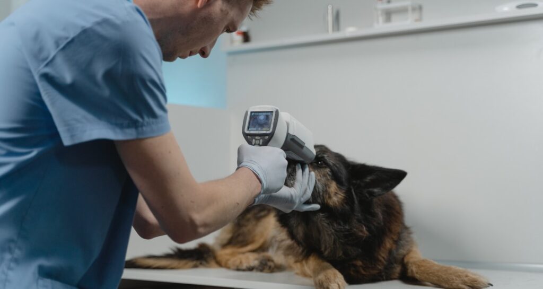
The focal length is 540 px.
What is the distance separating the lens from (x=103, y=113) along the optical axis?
899 millimetres

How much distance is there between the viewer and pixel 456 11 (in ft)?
8.20

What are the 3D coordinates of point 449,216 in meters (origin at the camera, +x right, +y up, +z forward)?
(0.80, -0.32, 2.44)

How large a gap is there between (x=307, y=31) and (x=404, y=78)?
0.60 m

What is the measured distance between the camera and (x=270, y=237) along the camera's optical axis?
8.05ft

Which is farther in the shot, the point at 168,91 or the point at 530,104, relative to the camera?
the point at 168,91

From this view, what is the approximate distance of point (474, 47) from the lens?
2.42 meters

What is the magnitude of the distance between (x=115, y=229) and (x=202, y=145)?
1732mm

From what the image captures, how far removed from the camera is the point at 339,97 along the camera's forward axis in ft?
8.90

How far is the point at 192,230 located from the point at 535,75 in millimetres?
1885

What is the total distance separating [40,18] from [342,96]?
193cm

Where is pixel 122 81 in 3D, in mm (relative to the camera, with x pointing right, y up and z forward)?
(-244, 103, 886)

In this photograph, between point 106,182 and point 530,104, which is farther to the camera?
point 530,104

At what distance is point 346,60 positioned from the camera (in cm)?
269

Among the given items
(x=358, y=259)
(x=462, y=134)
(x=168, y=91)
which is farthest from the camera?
(x=168, y=91)

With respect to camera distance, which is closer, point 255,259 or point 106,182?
point 106,182

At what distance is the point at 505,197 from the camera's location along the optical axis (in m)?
2.34

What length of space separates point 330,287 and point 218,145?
136 centimetres

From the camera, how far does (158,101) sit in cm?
94

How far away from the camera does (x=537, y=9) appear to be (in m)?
2.24

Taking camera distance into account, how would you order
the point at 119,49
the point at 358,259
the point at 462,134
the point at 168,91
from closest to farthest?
the point at 119,49
the point at 358,259
the point at 462,134
the point at 168,91

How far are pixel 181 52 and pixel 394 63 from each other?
1.58 m

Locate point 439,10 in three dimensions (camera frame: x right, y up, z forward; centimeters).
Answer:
(78, 62, 253)
